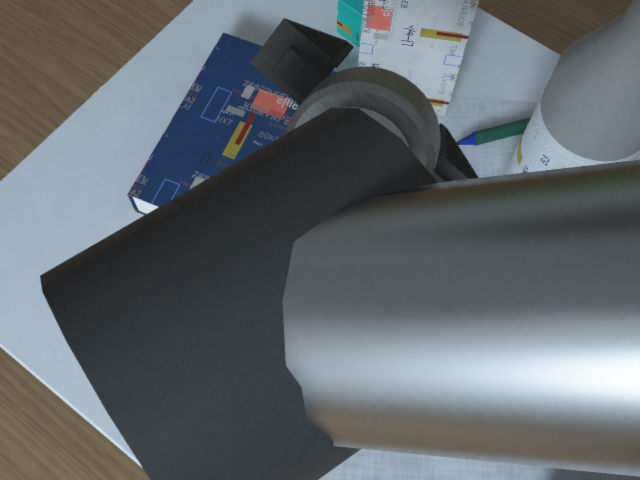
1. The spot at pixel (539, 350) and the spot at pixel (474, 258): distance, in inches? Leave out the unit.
0.9
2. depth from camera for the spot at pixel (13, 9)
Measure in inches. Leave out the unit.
65.0
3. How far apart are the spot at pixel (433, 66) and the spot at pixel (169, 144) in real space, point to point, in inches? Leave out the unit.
9.0
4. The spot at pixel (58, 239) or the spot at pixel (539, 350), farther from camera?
spot at pixel (58, 239)
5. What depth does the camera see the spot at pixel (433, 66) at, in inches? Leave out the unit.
24.8
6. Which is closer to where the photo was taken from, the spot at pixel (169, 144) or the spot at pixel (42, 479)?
spot at pixel (169, 144)
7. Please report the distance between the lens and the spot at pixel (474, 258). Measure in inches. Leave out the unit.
6.0
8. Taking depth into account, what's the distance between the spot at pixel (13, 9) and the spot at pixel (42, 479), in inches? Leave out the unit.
39.3
